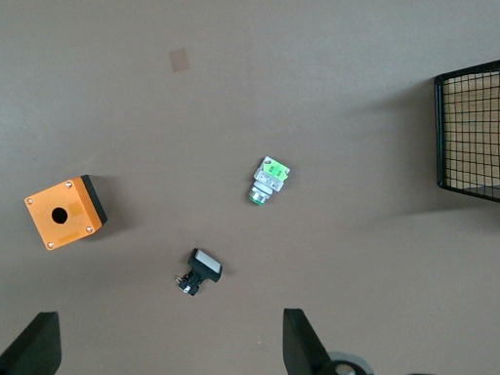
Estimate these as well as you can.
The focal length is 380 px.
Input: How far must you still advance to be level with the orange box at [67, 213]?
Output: 33 cm or so.
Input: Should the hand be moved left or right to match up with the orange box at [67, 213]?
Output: Left.
